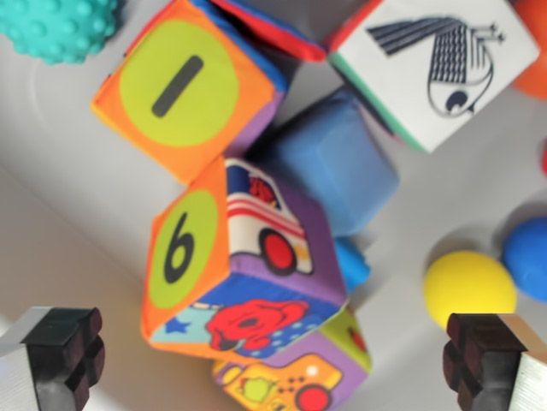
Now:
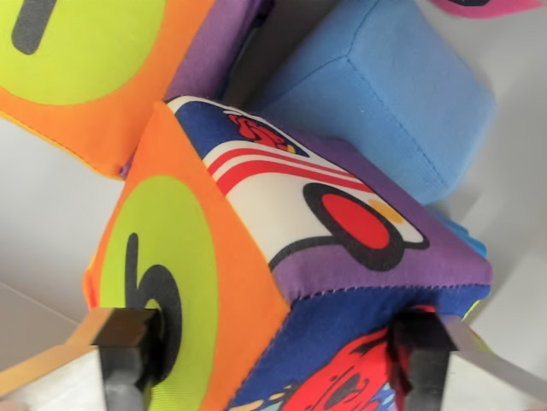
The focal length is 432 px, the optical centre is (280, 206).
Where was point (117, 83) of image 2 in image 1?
[199, 141]
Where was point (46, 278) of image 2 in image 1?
[97, 229]
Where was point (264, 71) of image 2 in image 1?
[268, 136]
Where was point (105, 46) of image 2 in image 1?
[198, 124]
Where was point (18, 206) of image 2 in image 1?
[91, 179]
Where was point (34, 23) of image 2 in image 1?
[166, 104]
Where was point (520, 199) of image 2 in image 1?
[401, 245]
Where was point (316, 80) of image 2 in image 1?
[296, 156]
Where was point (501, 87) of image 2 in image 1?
[401, 178]
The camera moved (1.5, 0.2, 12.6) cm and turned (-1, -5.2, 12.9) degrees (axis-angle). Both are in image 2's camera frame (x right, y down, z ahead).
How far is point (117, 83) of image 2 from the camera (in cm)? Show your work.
Match in image 1: (199, 141)
Lens distortion: small
Corrected for the turn = (199, 141) rotated by (1, 5.2, -12.9) degrees = (225, 149)
Disparity in x = 225 - 117 = 108 px
Pixels from centre = 225 - 280 = -55 px
Depth = (focal length * move right - pixels from centre * move ahead) / disparity = (432 * 1.5 - (-55) * 12.6) / 108 = (648 - (-693)) / 108 = 1341 / 108 = 12.4 cm
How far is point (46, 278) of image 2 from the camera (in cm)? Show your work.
Match in image 1: (97, 229)
Lens distortion: small
Corrected for the turn = (97, 229) rotated by (1, 5.2, -12.9) degrees = (150, 255)
Disparity in x = 150 - 46 = 104 px
Pixels from centre = 150 - 280 = -130 px
Depth = (focal length * move right - pixels from centre * move ahead) / disparity = (432 * 1.5 - (-130) * 12.6) / 104 = (648 - (-1638)) / 104 = 2286 / 104 = 22.0 cm
